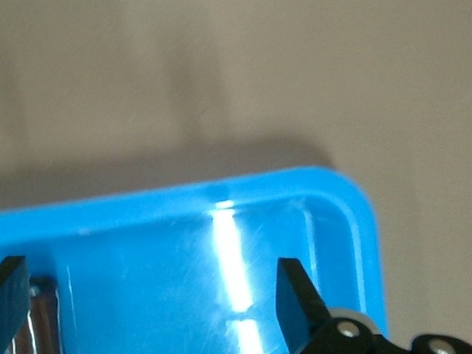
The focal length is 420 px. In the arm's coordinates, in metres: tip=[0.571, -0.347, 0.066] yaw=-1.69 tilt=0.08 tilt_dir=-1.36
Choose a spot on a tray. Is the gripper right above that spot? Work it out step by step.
Tray: pixel (154, 247)
Where the gripper would land: (150, 225)
Offset right in the image: about 0.003 m
Offset up in the image: about -0.013 m
Image right, in the arm's axes = (cos(yaw), sin(yaw)) = (cos(-1.69), sin(-1.69)) = (-0.119, -0.993)
Image up, in the arm's axes = (-sin(yaw), cos(yaw)) = (0.993, -0.119)
Move = offset right * image right + offset up * image up = 0.003 * (-0.119, -0.993) + (-0.013) * (0.993, -0.119) = (-0.013, -0.001) m
Goal = tip + move = (0.571, -0.347) + (-0.013, -0.001) = (0.558, -0.348) m
Distance to move = sqrt((-0.013)^2 + (-0.001)^2) = 0.013 m
Lined up (within 0.02 m)? 0.013 < 0.02, so yes
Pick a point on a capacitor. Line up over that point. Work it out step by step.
Capacitor: pixel (39, 336)
Where the gripper would land: (150, 225)
Offset right in the image: about -0.057 m
Offset up in the image: about -0.047 m
Image right, in the arm's axes = (cos(yaw), sin(yaw)) = (cos(-1.69), sin(-1.69)) = (-0.119, -0.993)
Image up, in the arm's axes = (-sin(yaw), cos(yaw)) = (0.993, -0.119)
Move = offset right * image right + offset up * image up = -0.057 * (-0.119, -0.993) + (-0.047) * (0.993, -0.119) = (-0.040, 0.062) m
Goal = tip + move = (0.571, -0.347) + (-0.040, 0.062) = (0.531, -0.285) m
Distance to move = sqrt((-0.040)^2 + 0.062^2) = 0.074 m
Already lined up (within 0.02 m)? 0.074 >= 0.02, so no
